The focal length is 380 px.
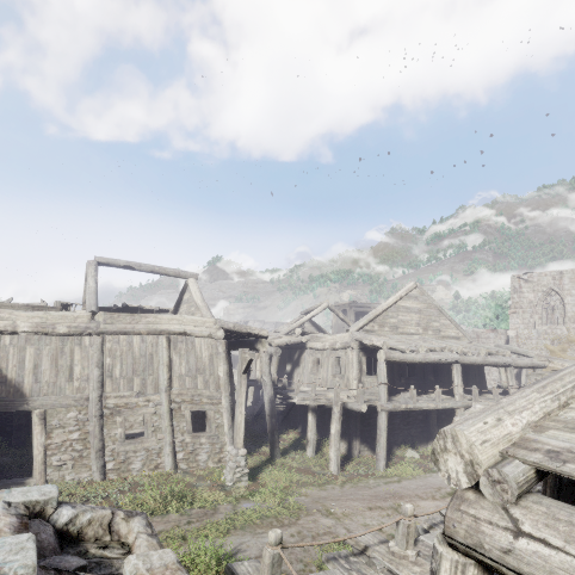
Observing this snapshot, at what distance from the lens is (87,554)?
3123mm

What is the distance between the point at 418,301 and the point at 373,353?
4.44 m

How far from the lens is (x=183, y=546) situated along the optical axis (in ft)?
24.9

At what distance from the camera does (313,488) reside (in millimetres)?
12752

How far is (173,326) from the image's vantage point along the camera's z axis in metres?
14.7

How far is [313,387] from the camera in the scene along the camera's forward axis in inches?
692

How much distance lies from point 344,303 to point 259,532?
36206 mm

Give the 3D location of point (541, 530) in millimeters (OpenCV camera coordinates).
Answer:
(1577, 1526, 2313)

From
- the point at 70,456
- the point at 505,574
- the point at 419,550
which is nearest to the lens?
the point at 505,574

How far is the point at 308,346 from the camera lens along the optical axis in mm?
23027

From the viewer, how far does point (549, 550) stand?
7.25 feet

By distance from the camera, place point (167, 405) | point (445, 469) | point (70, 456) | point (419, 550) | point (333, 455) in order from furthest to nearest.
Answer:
point (333, 455) > point (167, 405) > point (70, 456) > point (419, 550) > point (445, 469)

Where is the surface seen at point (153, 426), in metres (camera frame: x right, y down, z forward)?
(-5.01, 5.24, 13.54)

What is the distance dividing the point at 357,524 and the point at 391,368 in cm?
1051

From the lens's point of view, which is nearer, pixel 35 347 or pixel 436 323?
pixel 35 347

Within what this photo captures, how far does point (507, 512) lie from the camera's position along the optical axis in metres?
2.50

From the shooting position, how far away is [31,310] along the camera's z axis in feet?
41.8

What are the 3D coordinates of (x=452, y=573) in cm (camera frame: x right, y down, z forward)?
(121, 211, 266)

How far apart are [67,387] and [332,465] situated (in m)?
10.3

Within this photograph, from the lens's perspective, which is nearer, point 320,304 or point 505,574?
point 505,574

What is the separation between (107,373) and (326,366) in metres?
11.6

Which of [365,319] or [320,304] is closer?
[365,319]

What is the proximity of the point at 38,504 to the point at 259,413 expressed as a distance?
2074 cm
